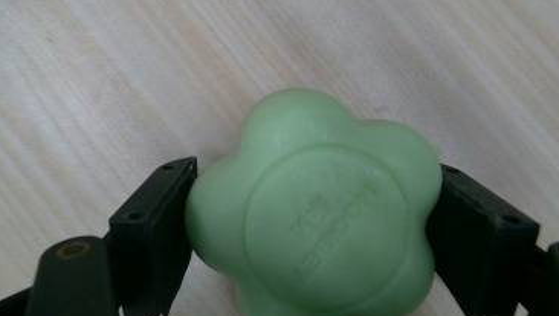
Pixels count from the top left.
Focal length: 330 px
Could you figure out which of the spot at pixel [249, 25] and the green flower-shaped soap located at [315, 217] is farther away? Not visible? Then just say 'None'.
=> The spot at pixel [249, 25].
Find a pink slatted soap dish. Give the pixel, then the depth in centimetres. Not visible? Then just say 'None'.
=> None
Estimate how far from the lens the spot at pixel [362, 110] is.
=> 11.4cm.
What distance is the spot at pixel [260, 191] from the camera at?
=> 6.7cm.
